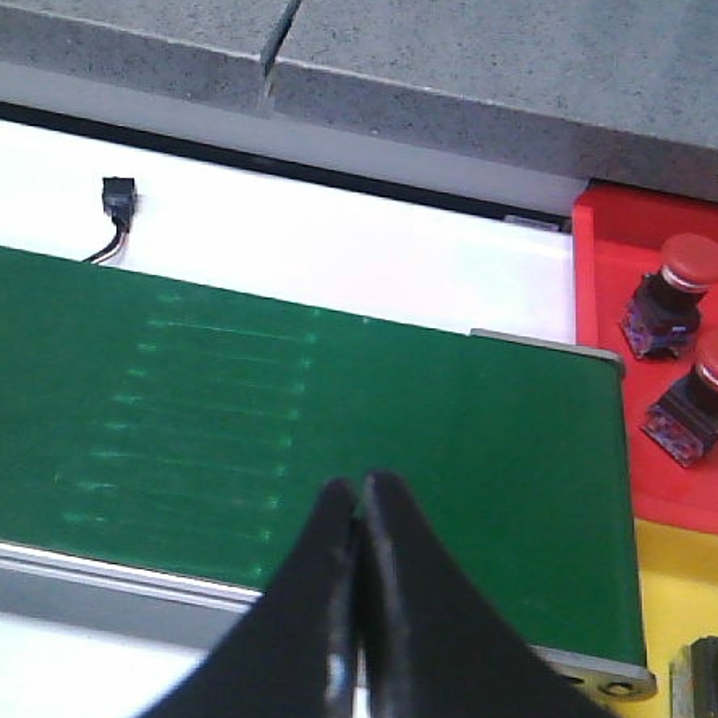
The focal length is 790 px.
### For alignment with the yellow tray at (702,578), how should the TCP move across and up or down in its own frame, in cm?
right: 16cm / down: 18cm

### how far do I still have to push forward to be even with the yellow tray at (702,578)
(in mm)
226mm

